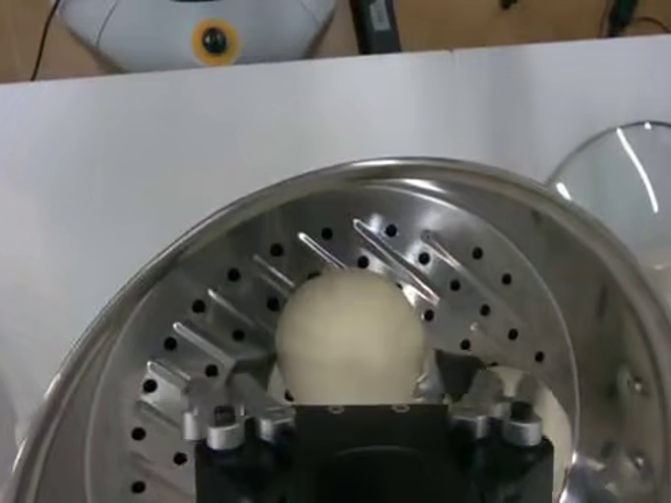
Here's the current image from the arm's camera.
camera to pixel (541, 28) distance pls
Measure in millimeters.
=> 1315 millimeters.
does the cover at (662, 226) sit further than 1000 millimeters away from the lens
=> No.
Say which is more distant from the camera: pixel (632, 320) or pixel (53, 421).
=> Pixel (632, 320).
